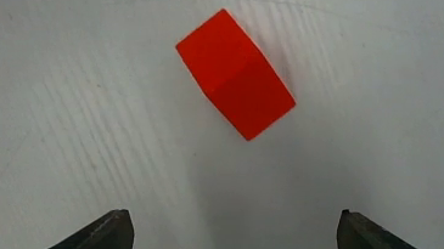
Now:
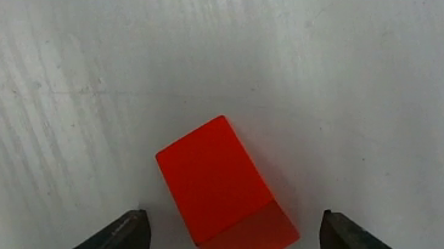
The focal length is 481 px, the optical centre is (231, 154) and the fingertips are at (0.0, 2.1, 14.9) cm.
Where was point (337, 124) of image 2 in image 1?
[316, 7]
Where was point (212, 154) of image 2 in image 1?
[219, 40]
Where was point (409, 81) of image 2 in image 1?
out of view
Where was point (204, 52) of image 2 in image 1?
out of view
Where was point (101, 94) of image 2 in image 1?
[126, 3]
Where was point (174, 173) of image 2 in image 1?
[191, 57]
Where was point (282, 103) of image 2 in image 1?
out of view
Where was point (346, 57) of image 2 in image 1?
out of view
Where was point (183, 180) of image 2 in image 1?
[195, 57]
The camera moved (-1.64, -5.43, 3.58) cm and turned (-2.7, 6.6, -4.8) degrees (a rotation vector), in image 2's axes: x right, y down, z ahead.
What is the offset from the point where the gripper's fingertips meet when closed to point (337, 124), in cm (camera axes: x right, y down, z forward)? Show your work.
Match in image 1: (316, 7)
Lens distortion: small
Without the rotation = (316, 7) rotated by (2.7, -6.6, 4.8) degrees = (274, -10)
Parallax in y = -10 - 124 = -134 px
Pixels from centre = -10 - 154 = -164 px
Depth = (focal length · move down - pixels from centre · move ahead) / parallax = (481 · (-5.43) - (-164) · 3.58) / (-134) = (-2611.83 - (-587.12)) / (-134) = -2024.71 / (-134) = 15.1 cm
Right of the camera = (x - centre x) · depth / focal length = (337 - 231) · 15.1 / 481 = 3.3 cm
Down from the camera = (y - centre y) · depth / focal length = (124 - 154) · 15.1 / 481 = -0.9 cm
From the fingertips = (right, down, depth) - fingertips = (3.3, -0.9, 15.1) - (0.0, 2.1, 14.9) = (3.3, -3.0, 0.2) cm
Would the fingertips close on that exact spot? no
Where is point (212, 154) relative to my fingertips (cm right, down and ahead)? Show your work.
Match in image 1: (219, 40)
Lens distortion: small
Without the rotation = (219, 40) rotated by (2.7, -6.6, 4.8) degrees = (174, 12)
Parallax in y = 12 - 154 = -142 px
Pixels from centre = 12 - 154 = -142 px
Depth = (focal length · move down - pixels from centre · move ahead) / parallax = (481 · (-5.43) - (-142) · 3.58) / (-142) = (-2611.83 - (-508.36)) / (-142) = -2103.47 / (-142) = 14.8 cm
Right of the camera = (x - centre x) · depth / focal length = (212 - 231) · 14.8 / 481 = -0.6 cm
Down from the camera = (y - centre y) · depth / focal length = (154 - 154) · 14.8 / 481 = 0.0 cm
From the fingertips = (right, down, depth) - fingertips = (-0.6, 0.0, 14.8) - (0.0, 2.1, 14.9) = (-0.6, -2.1, -0.1) cm
Would the fingertips close on that exact spot? maybe
